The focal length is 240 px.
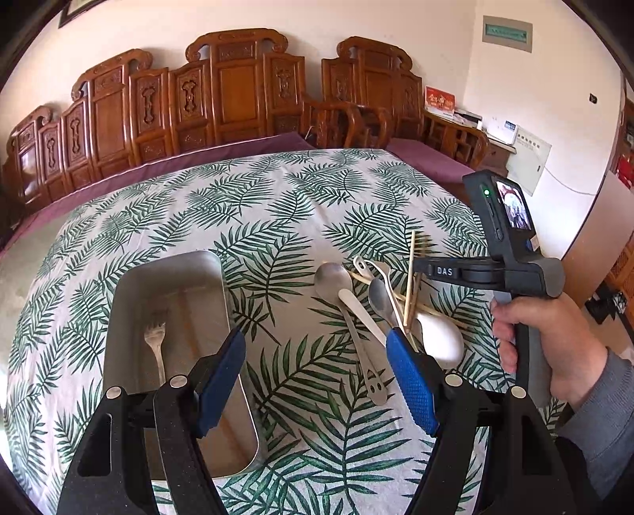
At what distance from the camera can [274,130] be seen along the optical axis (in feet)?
3.574

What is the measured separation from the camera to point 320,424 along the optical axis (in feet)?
0.564

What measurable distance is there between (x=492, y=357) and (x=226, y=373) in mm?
277

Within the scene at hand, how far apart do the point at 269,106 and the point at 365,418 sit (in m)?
1.290

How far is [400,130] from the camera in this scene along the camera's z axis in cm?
128.4

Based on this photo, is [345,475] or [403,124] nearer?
[345,475]

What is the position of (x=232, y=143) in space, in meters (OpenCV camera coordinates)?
(-0.401, -0.603, 1.006)

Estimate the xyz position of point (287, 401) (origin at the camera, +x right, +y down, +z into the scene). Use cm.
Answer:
(-2.5, 11.2, 18.4)

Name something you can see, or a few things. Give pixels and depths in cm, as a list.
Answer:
- metal fork [155, 345]: 18.9 cm
- leaf-print tablecloth [277, 206]: 39.7 cm
- metal tray [131, 301]: 20.4 cm
- white spoon [440, 337]: 21.2 cm
- smaller metal spoon [379, 297]: 26.1 cm

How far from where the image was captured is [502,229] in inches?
5.83

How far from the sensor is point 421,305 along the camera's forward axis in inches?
10.47

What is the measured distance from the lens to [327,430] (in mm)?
168

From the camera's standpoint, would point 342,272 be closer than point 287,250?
Yes

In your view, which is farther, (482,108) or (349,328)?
(482,108)

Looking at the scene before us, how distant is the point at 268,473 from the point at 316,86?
1.480m

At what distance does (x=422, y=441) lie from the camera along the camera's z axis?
15.7 cm

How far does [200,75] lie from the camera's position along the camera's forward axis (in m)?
0.797

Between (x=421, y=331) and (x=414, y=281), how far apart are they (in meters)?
0.079
